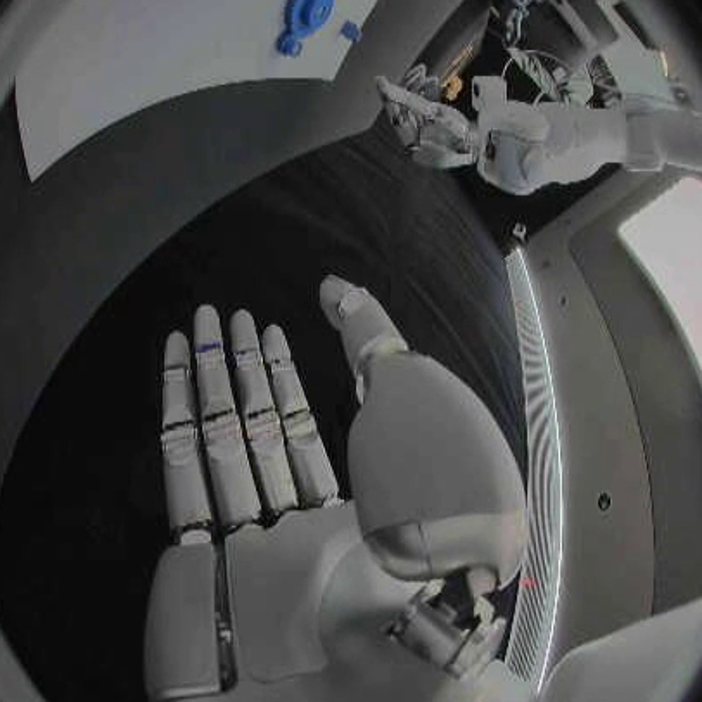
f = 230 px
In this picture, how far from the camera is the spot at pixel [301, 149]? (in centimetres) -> That's 39.9 cm.
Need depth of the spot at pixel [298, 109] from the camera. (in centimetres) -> Looks like 28.7 cm.
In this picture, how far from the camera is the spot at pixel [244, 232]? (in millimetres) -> 623 mm or so.
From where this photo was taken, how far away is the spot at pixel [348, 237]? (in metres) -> Looks like 0.881 m.
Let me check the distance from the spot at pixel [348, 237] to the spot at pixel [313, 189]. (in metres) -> Around 0.224 m.
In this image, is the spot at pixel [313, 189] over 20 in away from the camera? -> yes
